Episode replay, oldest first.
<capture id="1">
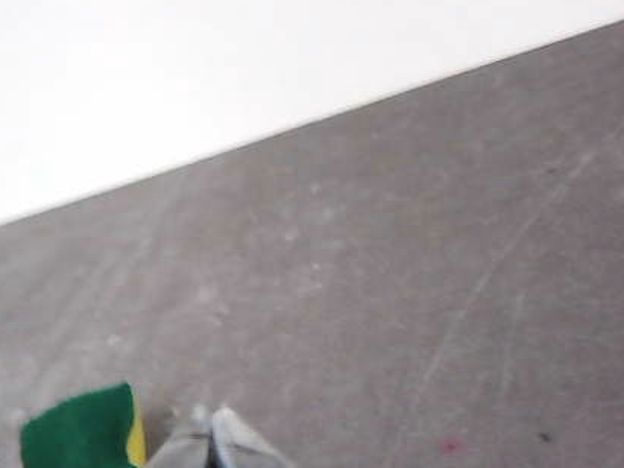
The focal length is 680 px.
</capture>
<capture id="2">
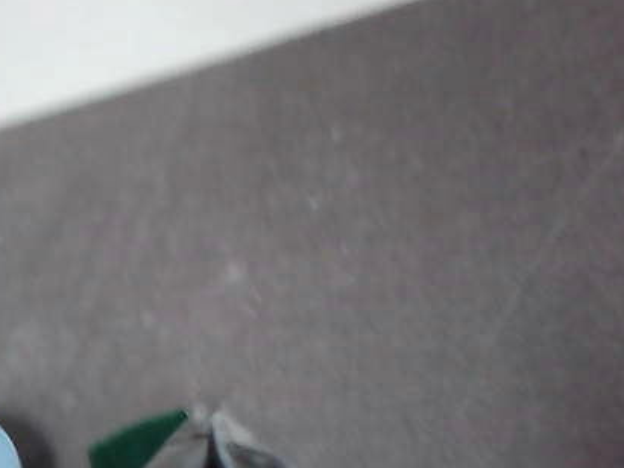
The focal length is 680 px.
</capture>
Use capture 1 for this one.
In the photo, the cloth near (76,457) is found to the left of the gripper.
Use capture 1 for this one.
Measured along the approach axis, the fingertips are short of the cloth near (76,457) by 16.9 cm.
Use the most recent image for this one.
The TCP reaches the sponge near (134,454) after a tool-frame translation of 4.8 cm left, 17.6 cm down and 24.9 cm forward.
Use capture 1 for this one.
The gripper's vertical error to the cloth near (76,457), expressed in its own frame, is 12.3 cm down.
